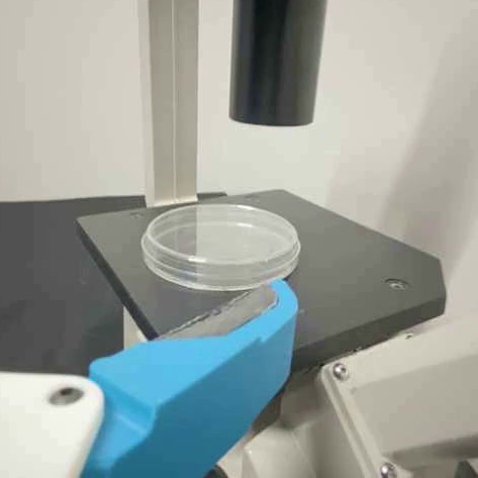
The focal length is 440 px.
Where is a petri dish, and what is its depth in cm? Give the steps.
Location: (219, 245)
Edge pixels: (141, 248), (300, 248)
Size in pixels = 300 - 141 = 159 px
Real size ≈ 8.8 cm
Distance from the camera = focal length * real size / size in pixels = 440 * 8.8 / 159 = 24.4 cm
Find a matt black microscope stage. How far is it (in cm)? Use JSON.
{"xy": [359, 269], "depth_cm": 24.3}
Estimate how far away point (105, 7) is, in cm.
74.1
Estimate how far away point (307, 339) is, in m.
0.182
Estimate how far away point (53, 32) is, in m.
0.739
